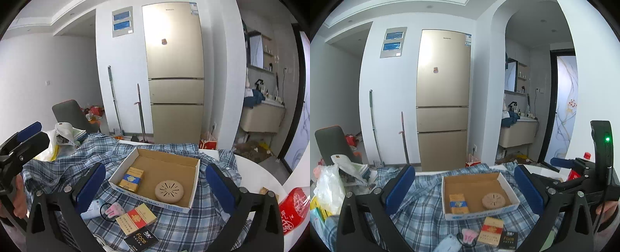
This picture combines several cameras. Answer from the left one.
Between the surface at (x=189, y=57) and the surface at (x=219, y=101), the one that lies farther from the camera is the surface at (x=219, y=101).
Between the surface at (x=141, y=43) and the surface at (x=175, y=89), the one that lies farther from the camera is the surface at (x=141, y=43).
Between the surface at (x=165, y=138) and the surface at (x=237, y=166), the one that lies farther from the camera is the surface at (x=165, y=138).
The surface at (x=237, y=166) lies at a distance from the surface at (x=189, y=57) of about 3 feet.
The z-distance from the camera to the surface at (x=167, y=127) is 4 feet.
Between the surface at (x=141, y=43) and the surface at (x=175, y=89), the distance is 3 feet.
